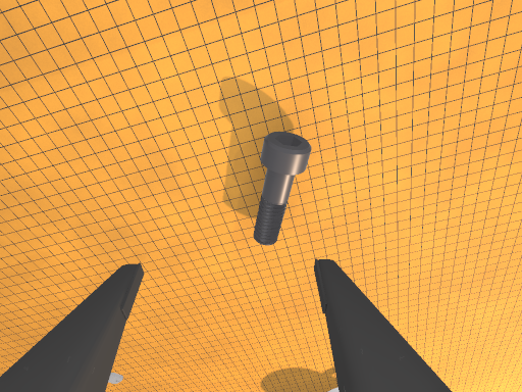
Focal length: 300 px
Could you work out the distance between the key near <115, 378> and the bolt near <278, 181>?
(1) 13.8 inches
(2) 3.4 inches
(3) 6.9 inches
(4) 1.7 inches
Answer: (1) 13.8 inches
Which has the lower depth value, the point at <308, 173> or the point at <216, 7>?
(1) the point at <308, 173>
(2) the point at <216, 7>
Answer: (2) the point at <216, 7>
What's the as-the-crow-flies distance from the point at <216, 7> to the point at <13, 200>?
(1) 49.2 inches
(2) 14.5 inches
(3) 7.9 inches
(4) 26.7 inches
Answer: (3) 7.9 inches
Give me the direct distance from the point at <308, 173> to the point at <24, 188>.
(1) 11.6 inches
(2) 8.2 inches
Answer: (2) 8.2 inches
Between the bolt near <278, 181> and the key near <115, 378>, what's closest to the camera?
(1) the bolt
(2) the key
Answer: (1) the bolt
